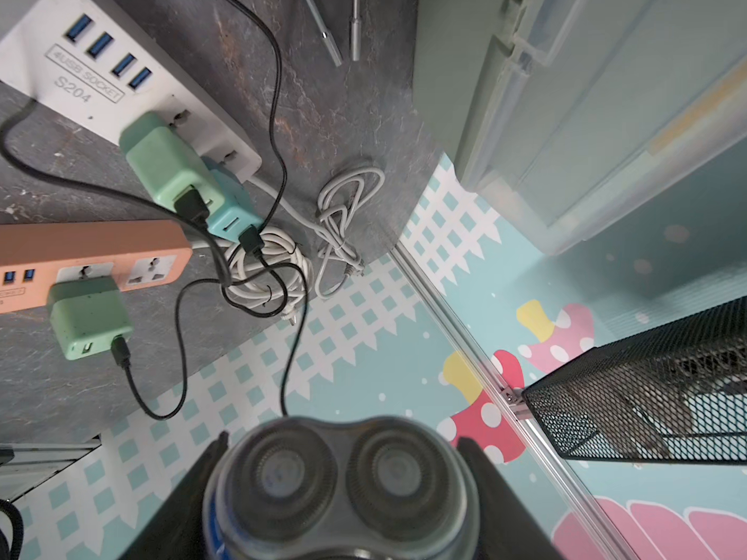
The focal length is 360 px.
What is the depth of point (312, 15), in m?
0.239
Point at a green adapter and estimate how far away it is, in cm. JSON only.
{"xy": [88, 317], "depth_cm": 24.4}
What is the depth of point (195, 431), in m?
0.702
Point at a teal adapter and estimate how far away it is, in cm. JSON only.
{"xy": [233, 218], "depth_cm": 23.0}
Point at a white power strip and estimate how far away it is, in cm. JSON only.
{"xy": [67, 48], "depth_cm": 14.7}
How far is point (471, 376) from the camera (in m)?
0.818
